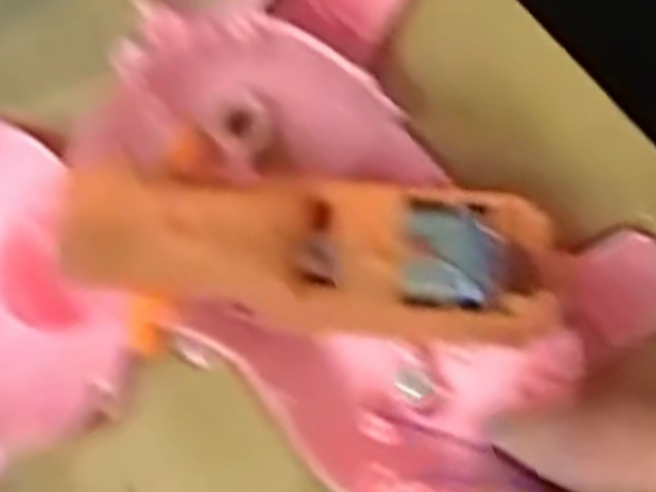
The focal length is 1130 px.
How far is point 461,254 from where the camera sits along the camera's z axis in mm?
204

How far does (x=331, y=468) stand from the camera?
23.6 centimetres

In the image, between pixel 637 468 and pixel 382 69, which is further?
pixel 382 69

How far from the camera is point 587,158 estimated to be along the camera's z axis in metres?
0.251

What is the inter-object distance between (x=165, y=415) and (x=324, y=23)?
3.83 inches

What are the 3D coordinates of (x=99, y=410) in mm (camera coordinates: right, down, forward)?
(-47, 34, 238)

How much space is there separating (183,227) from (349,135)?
0.076m

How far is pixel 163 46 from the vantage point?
242mm

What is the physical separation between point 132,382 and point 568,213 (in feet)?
0.336

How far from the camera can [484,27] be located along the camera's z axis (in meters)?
0.258

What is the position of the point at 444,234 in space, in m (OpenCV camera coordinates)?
(0.021, -0.002, 0.205)

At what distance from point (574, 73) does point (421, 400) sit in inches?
3.20

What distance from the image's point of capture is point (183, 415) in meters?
0.237

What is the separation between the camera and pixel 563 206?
9.95 inches

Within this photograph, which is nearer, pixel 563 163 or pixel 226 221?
pixel 226 221

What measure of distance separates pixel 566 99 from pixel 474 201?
0.059m

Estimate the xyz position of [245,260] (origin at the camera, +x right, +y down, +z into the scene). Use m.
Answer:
(-0.014, 0.002, 0.190)

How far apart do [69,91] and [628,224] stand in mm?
128

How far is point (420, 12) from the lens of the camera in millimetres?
259

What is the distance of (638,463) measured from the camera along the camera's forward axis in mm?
188

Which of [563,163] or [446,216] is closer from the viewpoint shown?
[446,216]
